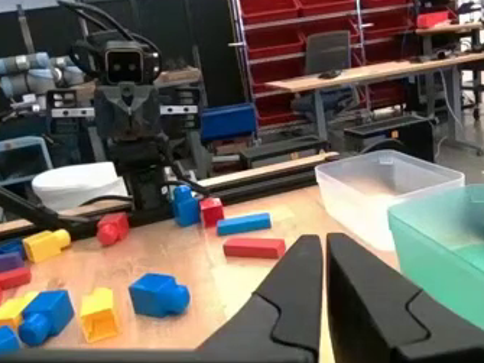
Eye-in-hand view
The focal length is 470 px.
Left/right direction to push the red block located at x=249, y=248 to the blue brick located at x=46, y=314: left.
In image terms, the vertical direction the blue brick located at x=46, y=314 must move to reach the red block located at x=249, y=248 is up.
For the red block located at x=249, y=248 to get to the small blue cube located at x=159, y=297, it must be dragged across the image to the left.
